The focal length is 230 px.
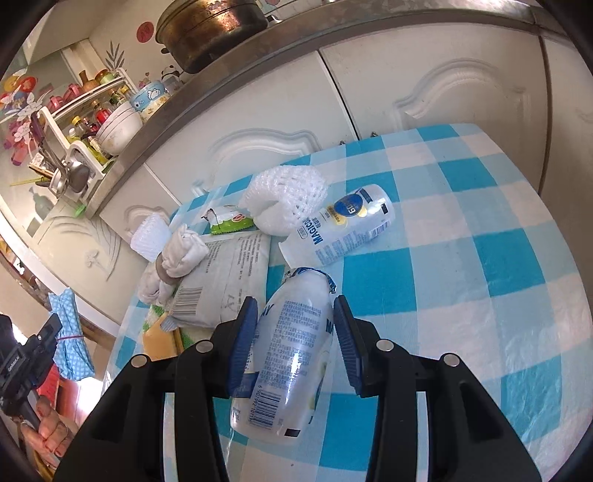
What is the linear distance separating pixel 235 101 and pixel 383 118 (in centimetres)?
22.8

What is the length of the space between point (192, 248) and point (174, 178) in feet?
1.11

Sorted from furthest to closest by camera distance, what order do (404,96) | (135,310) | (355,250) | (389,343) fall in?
(135,310) > (404,96) > (355,250) > (389,343)

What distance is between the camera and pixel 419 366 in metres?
0.07

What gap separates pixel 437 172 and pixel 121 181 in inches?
25.32

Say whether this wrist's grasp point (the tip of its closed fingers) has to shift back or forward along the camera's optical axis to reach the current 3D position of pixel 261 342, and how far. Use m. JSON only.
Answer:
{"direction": "back", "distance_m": 0.028}

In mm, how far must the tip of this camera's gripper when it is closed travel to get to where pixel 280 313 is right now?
22

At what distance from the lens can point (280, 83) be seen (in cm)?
26.9

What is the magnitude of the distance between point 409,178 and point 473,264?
0.12m

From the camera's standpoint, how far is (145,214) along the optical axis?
0.53 metres

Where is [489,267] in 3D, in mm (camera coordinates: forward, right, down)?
(124, 142, 16)

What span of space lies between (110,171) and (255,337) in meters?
0.56

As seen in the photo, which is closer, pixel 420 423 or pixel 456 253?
pixel 420 423

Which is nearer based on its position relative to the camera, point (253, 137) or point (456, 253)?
point (456, 253)

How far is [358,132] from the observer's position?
12.39 inches

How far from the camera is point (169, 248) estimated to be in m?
0.18

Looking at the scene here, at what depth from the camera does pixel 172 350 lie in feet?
0.55

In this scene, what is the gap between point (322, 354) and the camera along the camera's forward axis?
10.3 centimetres

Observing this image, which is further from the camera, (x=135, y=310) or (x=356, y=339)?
(x=135, y=310)

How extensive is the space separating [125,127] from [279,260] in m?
0.50

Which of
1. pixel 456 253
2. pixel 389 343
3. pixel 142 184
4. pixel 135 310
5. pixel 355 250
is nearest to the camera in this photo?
pixel 389 343

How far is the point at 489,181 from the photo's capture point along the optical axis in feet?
0.54

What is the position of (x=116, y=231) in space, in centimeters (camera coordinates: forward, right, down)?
(62.2, -64.5, -4.9)

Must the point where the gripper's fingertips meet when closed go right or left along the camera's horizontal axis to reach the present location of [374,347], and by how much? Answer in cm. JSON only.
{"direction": "right", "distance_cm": 2.8}

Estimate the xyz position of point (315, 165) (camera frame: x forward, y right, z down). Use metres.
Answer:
(0.314, 0.025, -0.114)

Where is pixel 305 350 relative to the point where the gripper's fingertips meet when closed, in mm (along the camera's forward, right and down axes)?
(-32, 2, 12)

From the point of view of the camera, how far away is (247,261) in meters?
0.21
